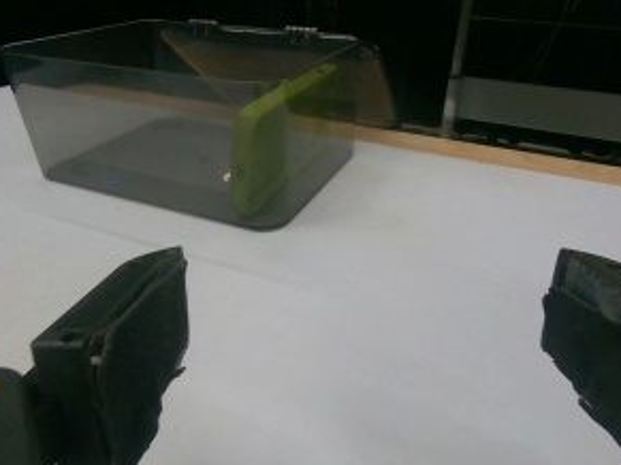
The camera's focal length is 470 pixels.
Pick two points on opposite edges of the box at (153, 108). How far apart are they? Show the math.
Actual span ≈ 25.3 cm
Endpoints: (14, 86), (351, 140)
Span in pixels = √((351 - 14)² + (140 - 86)²) = 341 px
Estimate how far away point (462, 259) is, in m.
0.290
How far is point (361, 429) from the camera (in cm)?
18.9
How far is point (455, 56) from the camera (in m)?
1.589
